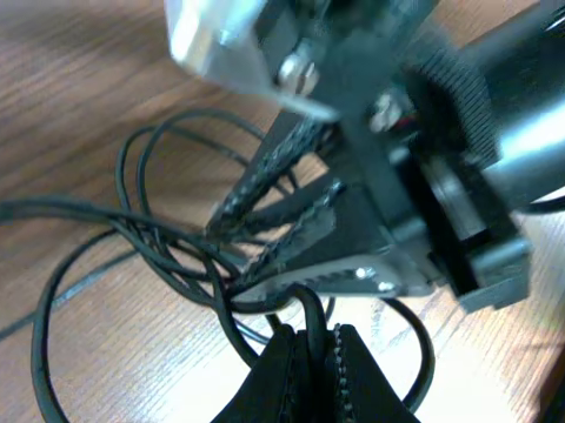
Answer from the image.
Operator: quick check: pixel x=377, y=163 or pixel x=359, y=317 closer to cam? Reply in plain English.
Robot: Comparing pixel x=377, y=163 with pixel x=359, y=317, the nearer to the camera is pixel x=377, y=163.
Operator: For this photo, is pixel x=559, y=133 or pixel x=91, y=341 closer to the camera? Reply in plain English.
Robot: For pixel x=559, y=133 versus pixel x=91, y=341, closer to the camera is pixel x=559, y=133.
